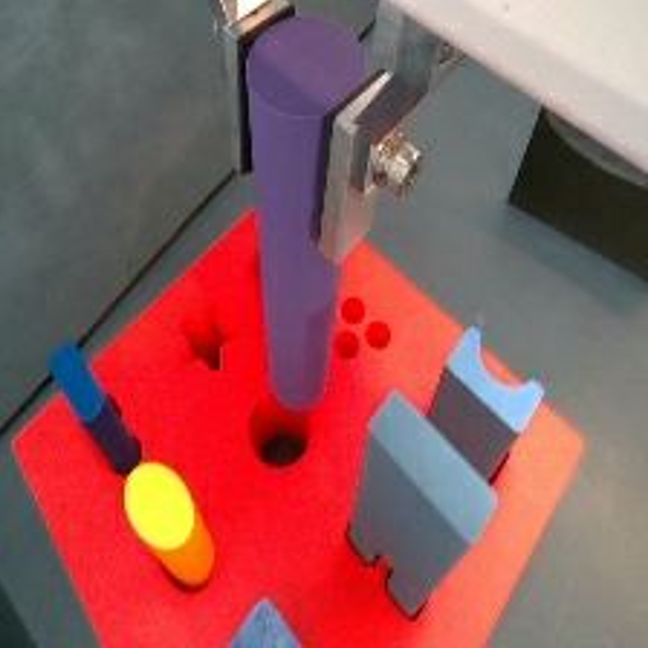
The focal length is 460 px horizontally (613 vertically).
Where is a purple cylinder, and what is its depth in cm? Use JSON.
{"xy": [299, 70], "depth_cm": 12.7}
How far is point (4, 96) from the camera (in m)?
0.324
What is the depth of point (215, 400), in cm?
26.8
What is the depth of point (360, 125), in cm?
11.1
